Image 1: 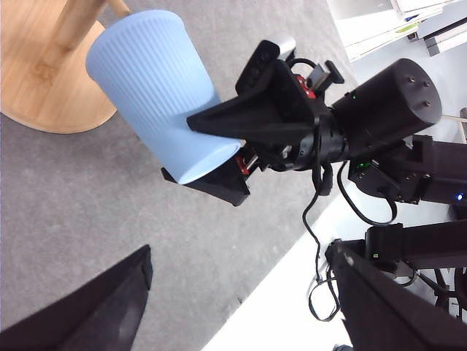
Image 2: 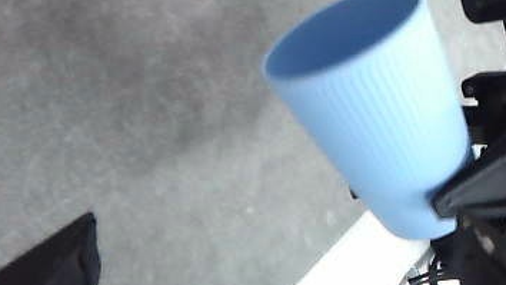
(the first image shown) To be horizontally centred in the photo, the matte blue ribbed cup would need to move right.
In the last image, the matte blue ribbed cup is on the right.
